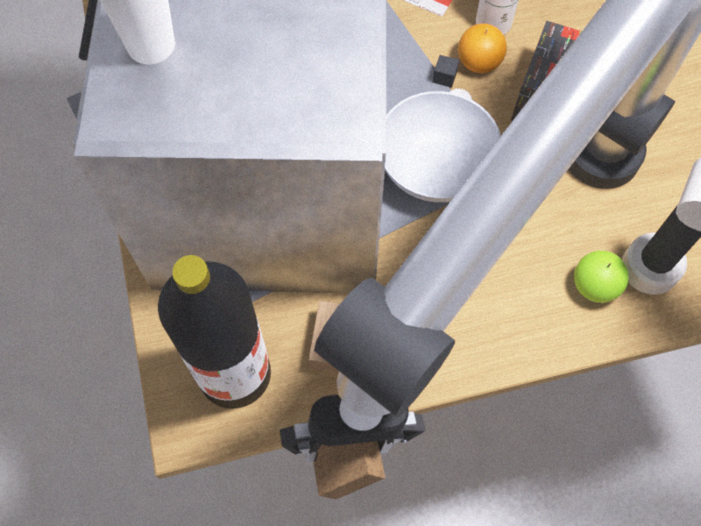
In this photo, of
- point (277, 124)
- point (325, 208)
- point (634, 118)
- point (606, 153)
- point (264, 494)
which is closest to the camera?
point (277, 124)

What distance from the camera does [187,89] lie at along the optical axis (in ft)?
2.565

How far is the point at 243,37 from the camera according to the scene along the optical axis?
0.807 metres

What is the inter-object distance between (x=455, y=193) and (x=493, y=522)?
0.856 meters

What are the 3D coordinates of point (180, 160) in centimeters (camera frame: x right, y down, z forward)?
(-15.5, -9.3, 75.7)

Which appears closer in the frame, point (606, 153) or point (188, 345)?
point (188, 345)

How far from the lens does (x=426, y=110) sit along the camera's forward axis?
1.118 m

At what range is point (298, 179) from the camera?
78.4 centimetres

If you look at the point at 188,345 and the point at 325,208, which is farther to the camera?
the point at 325,208

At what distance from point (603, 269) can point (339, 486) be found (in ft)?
1.357

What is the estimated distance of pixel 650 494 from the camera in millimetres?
1691

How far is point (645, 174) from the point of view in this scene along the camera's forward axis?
1116 mm

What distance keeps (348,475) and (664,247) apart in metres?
0.455

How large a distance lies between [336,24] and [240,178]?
0.593 feet

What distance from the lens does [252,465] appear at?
1712mm

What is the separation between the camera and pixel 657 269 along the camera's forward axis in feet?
3.320

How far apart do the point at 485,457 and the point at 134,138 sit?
118.9cm

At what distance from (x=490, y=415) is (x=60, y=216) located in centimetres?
108.1

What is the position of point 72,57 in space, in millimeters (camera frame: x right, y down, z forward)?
(-711, -525, 2126)

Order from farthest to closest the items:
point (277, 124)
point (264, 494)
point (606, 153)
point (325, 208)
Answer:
point (264, 494) → point (606, 153) → point (325, 208) → point (277, 124)

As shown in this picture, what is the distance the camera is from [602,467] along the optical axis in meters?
1.712

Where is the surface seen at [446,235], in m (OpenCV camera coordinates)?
(0.076, -0.022, 0.661)
